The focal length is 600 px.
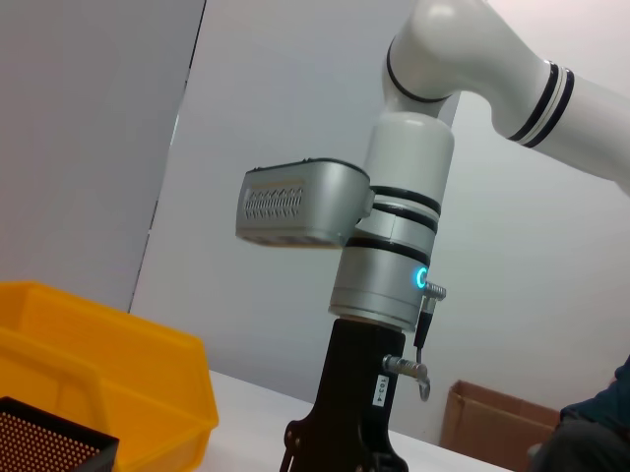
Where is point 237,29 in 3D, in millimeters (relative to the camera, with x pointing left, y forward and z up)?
(102, 871, 303)

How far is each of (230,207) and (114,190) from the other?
18.2 cm

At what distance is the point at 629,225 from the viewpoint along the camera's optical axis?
2.650 metres

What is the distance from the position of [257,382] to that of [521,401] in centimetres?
195.5

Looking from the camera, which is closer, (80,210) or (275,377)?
(80,210)

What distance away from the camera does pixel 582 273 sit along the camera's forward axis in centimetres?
265.9

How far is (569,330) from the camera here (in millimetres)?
2672

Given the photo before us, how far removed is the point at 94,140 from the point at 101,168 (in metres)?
0.042

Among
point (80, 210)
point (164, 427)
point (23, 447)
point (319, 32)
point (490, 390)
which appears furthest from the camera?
point (490, 390)

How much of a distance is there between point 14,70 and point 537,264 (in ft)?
8.134

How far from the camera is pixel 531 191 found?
263.4 centimetres

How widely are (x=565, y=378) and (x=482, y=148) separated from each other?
1.080 m

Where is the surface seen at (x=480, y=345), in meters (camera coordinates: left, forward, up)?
(-0.765, 2.678, -0.474)

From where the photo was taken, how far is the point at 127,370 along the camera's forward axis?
521 millimetres

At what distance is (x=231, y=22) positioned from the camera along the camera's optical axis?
2.853 feet

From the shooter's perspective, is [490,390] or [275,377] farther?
[490,390]

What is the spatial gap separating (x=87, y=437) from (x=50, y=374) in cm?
9.7

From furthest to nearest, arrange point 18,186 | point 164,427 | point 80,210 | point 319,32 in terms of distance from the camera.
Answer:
1. point 319,32
2. point 80,210
3. point 18,186
4. point 164,427

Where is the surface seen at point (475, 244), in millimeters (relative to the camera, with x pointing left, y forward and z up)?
(-737, 2648, -23)

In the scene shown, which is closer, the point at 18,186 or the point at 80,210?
the point at 18,186

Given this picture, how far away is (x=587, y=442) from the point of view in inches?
65.69

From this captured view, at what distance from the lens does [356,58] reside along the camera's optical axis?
882 millimetres

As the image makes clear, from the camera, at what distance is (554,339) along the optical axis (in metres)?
2.673
